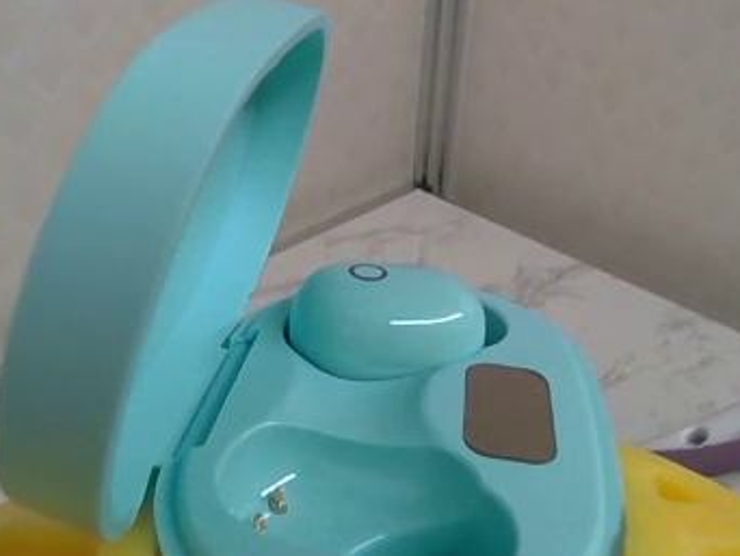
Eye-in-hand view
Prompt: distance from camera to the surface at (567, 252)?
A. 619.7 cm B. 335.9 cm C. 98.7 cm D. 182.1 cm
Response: C

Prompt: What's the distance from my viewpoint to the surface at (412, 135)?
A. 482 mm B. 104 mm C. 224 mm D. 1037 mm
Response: D

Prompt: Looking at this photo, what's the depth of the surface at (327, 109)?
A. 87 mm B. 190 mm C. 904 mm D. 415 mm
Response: C

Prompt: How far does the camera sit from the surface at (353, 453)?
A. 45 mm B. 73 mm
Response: B

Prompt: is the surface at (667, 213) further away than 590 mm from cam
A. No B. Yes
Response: B

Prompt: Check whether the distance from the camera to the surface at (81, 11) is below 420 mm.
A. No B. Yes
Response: A

